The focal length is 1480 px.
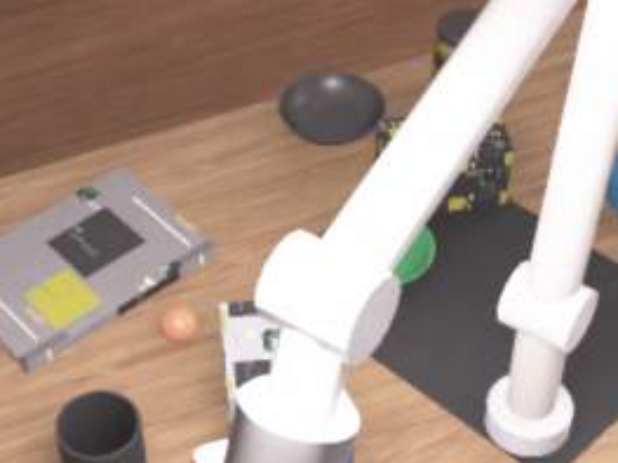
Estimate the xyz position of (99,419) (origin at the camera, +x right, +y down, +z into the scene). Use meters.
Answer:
(-0.181, 0.163, 1.268)

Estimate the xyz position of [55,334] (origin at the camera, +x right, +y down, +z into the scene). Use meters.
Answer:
(-0.243, 0.099, 1.401)

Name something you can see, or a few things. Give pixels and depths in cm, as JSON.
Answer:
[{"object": "book", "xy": [76, 266], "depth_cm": 146.5}, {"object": "bowl", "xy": [332, 109], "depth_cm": 164.6}]

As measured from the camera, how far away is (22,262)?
1.469 meters

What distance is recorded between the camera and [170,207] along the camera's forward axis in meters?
1.523

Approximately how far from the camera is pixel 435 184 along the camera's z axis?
84.9 cm

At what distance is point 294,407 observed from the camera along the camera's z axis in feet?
2.757

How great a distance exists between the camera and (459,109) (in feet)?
2.818

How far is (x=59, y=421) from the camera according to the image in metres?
1.224

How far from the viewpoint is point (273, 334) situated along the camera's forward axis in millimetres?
1315

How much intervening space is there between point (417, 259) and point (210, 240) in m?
0.207

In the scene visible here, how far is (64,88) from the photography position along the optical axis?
2.721 m

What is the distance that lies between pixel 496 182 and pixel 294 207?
207mm
